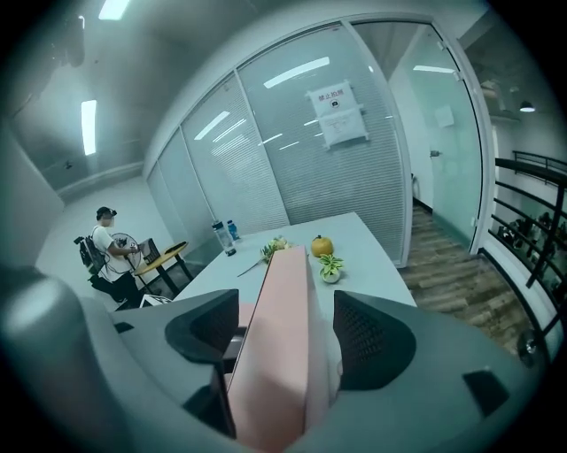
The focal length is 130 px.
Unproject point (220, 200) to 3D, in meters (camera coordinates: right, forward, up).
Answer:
(-0.791, 1.617, 0.331)

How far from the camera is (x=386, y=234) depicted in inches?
41.56

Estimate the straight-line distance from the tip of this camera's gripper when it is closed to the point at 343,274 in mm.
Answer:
407

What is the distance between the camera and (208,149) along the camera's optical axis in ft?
4.47

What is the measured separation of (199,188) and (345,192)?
1.83m

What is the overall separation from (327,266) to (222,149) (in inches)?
60.76

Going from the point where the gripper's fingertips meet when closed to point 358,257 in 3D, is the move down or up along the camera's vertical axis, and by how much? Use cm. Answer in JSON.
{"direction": "down", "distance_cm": 7.1}

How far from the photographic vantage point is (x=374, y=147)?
816 millimetres

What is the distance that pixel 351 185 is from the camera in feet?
3.33

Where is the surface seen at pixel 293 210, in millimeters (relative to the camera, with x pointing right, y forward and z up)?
(119, 1311, 158)

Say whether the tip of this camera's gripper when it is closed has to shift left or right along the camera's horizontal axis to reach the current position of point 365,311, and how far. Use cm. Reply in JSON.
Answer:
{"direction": "right", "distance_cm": 4.8}

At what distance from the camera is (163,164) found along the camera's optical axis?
184.1 centimetres

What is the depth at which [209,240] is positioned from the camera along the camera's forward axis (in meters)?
2.11

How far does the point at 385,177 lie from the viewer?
87.7 centimetres

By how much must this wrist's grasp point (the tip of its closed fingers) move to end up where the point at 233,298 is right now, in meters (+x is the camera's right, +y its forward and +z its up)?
(-0.026, -0.023, 0.003)

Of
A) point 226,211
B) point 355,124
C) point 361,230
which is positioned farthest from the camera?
point 226,211

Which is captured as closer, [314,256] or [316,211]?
[314,256]

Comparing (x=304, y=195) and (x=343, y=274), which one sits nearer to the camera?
(x=343, y=274)

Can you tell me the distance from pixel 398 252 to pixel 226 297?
1.57m

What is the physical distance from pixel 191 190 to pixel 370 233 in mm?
2238

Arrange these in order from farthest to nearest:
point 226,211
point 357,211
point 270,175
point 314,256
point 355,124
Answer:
point 226,211 > point 270,175 > point 357,211 > point 355,124 > point 314,256

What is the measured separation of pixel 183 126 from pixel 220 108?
29.50 inches

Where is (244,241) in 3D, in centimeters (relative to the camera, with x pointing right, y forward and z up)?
(-30.7, 106.7, -12.4)

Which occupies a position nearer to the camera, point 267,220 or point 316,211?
point 316,211

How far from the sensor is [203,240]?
2210mm

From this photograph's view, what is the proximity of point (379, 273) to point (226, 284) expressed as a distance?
64.3 centimetres

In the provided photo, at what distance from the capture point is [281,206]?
132.6cm
